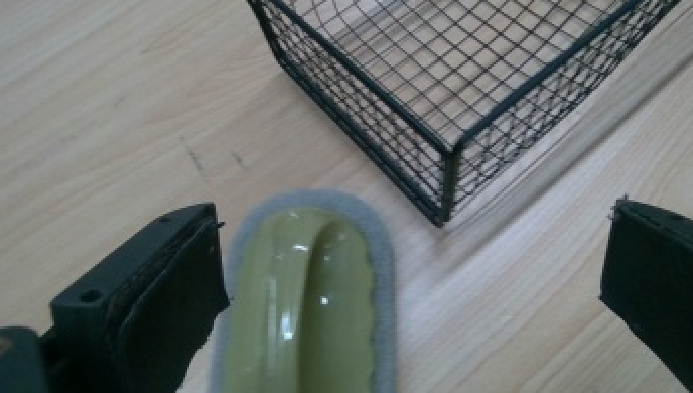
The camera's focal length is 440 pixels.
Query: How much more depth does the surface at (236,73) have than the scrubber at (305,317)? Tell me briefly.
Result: From the viewpoint, the surface at (236,73) is farther than the scrubber at (305,317) by approximately 105mm.
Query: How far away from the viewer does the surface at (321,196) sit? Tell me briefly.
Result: The camera sees the surface at (321,196) at a depth of 235mm.
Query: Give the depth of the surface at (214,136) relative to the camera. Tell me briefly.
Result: In camera coordinates, the surface at (214,136) has a depth of 263mm.
